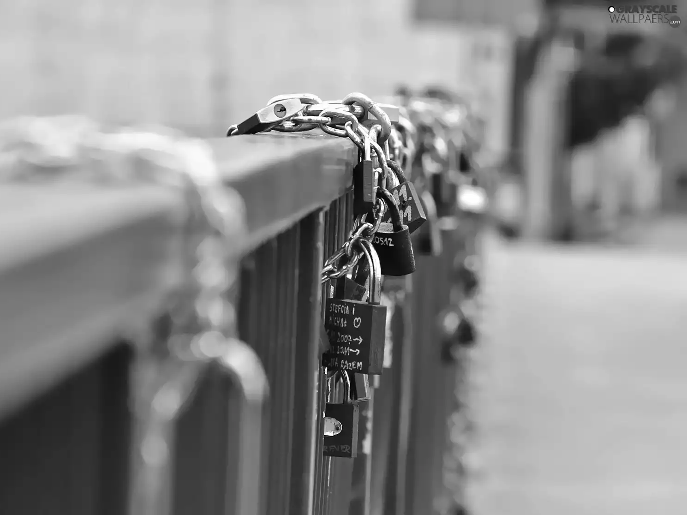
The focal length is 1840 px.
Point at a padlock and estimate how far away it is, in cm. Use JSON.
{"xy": [358, 325], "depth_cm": 107.7}
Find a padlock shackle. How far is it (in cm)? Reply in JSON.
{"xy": [164, 444], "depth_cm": 59.1}
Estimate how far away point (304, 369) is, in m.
0.993
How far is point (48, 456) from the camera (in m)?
0.685
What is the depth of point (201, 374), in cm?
60.5
